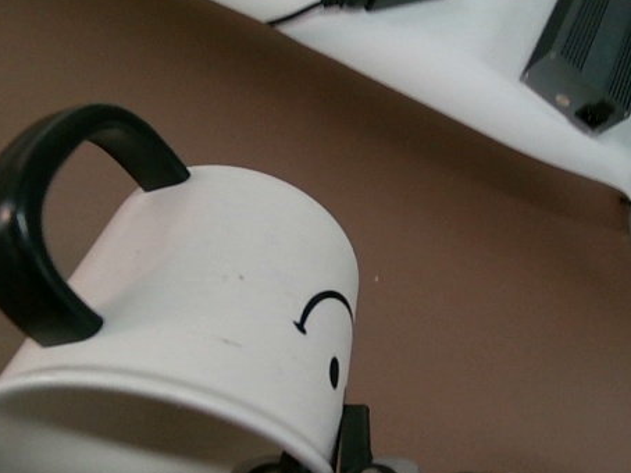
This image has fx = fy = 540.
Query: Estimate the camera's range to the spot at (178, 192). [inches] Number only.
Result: 5.7
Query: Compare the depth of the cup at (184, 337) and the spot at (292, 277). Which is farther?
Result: spot at (292, 277)
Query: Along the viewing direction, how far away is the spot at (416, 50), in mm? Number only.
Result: 569
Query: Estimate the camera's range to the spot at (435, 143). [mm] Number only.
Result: 531
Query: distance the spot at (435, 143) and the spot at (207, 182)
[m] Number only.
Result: 0.418
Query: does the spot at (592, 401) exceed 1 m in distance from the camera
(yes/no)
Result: No.
